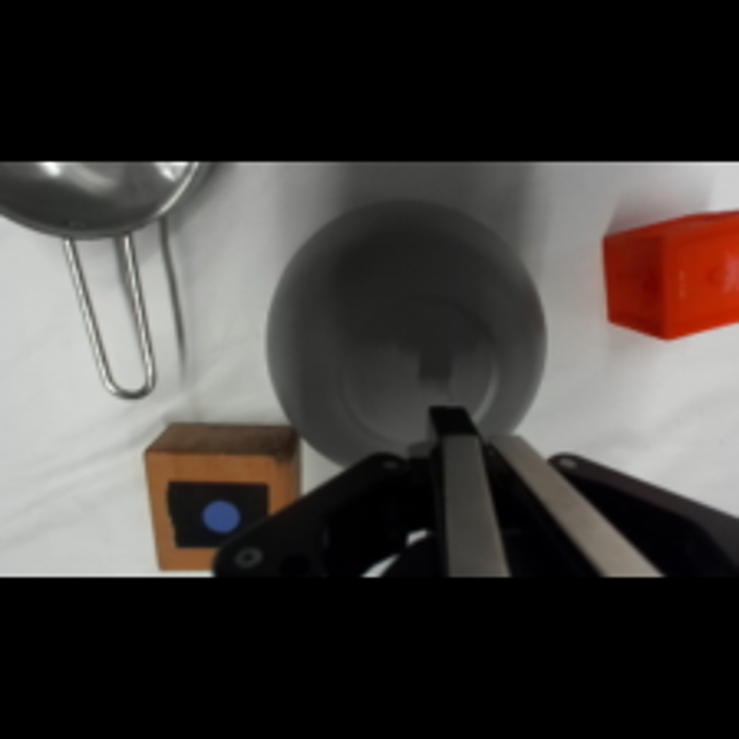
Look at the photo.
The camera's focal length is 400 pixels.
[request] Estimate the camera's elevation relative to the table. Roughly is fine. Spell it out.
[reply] twenty-six centimetres
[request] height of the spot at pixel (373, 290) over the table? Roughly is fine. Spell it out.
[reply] six centimetres
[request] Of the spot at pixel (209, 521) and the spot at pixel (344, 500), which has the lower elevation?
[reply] the spot at pixel (209, 521)
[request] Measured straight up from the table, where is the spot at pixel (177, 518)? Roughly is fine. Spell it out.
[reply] four centimetres
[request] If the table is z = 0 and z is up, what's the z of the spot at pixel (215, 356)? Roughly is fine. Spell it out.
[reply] zero centimetres
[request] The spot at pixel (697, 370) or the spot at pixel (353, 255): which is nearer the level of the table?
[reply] the spot at pixel (697, 370)
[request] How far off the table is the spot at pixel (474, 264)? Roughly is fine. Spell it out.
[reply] five centimetres
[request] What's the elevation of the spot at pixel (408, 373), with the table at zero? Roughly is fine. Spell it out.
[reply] six centimetres
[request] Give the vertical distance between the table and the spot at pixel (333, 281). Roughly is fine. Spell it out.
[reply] five centimetres
